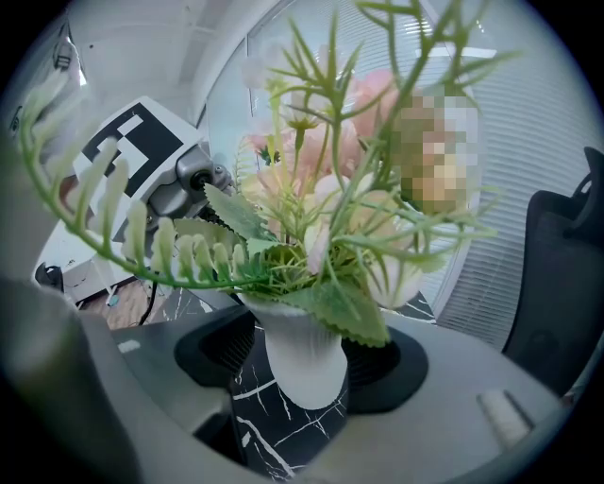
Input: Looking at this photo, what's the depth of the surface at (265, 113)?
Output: The depth is 0.672 meters.
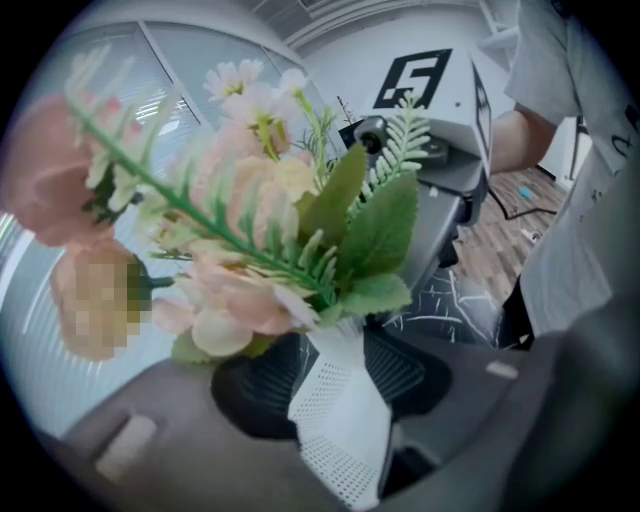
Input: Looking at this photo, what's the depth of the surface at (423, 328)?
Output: The depth is 0.386 meters.
